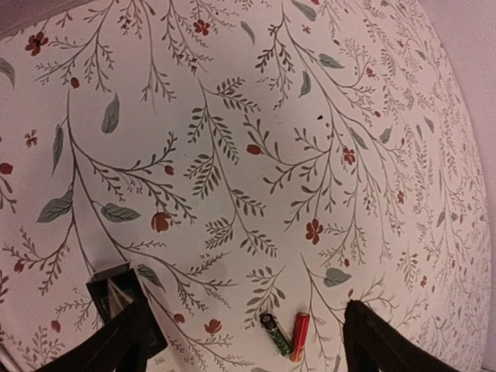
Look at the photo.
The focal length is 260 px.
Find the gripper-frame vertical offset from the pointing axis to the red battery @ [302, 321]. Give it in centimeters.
9.1 cm down.
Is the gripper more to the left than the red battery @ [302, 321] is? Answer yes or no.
yes
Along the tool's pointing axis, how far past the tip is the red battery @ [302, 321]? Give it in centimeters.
5.8 cm forward.
